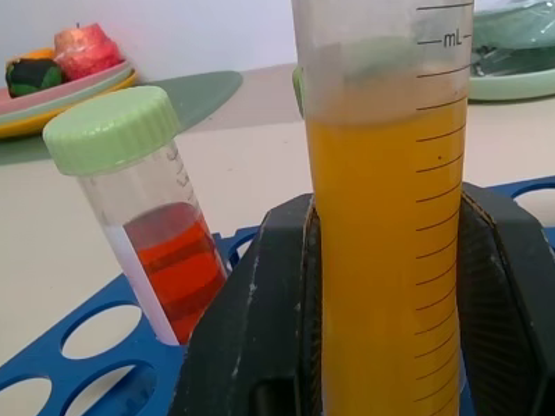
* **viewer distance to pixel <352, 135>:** 76 mm
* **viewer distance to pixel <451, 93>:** 74 mm
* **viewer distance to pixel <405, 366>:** 91 mm
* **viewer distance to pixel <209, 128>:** 514 mm
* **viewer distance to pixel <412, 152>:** 75 mm
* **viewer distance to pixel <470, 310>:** 82 mm
